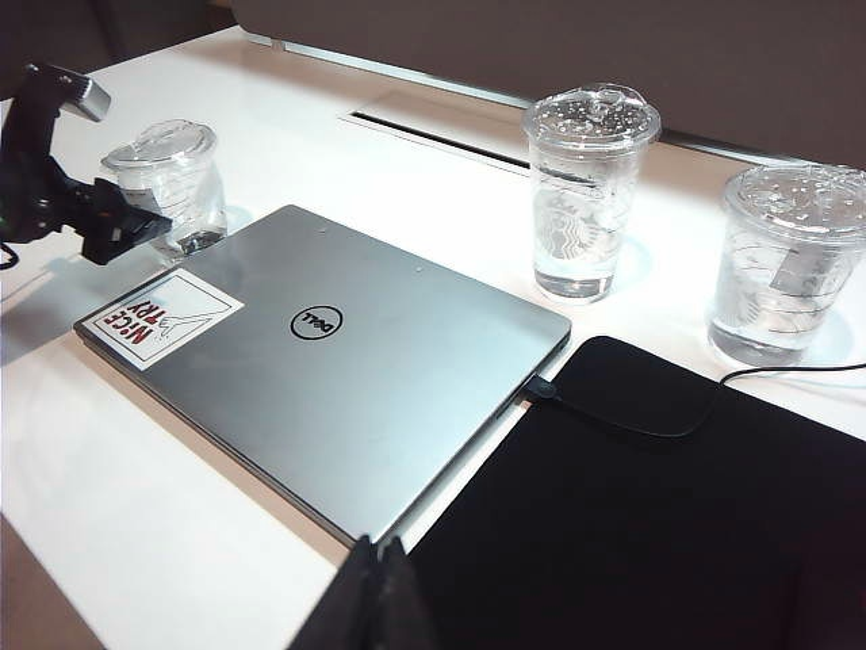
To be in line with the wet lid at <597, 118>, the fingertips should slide 11 cm to the right.
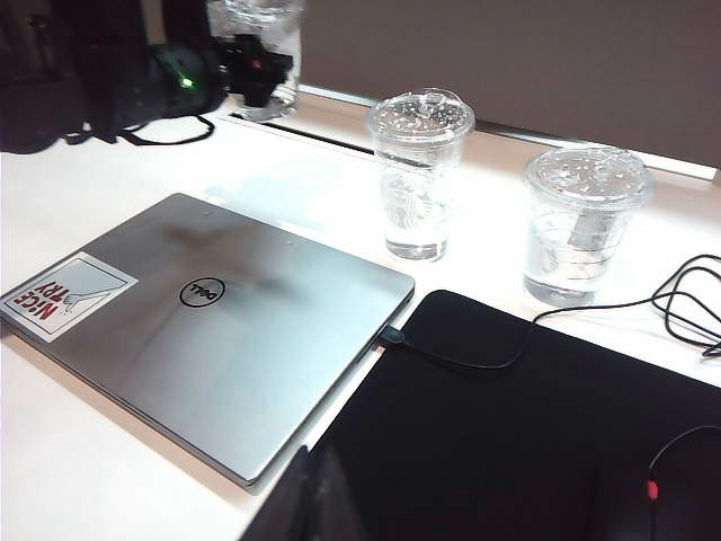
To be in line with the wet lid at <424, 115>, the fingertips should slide 5 cm to the right.
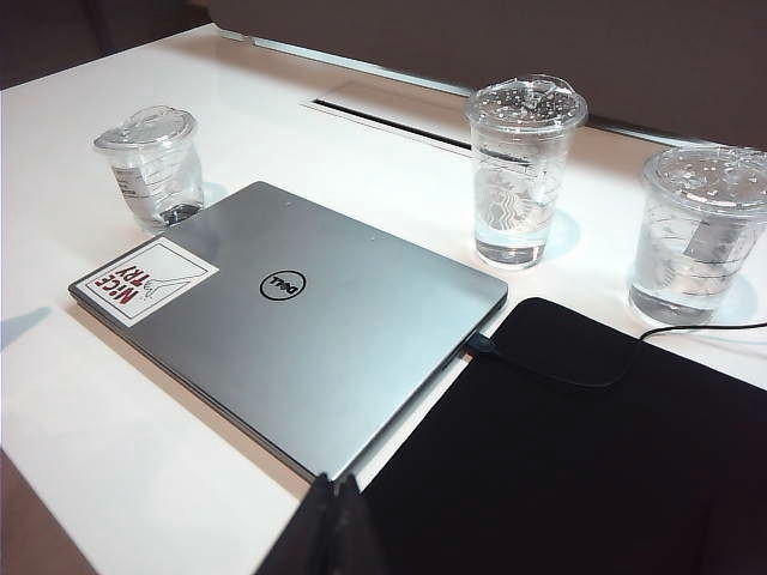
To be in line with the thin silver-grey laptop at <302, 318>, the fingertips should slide 7 cm to the left.
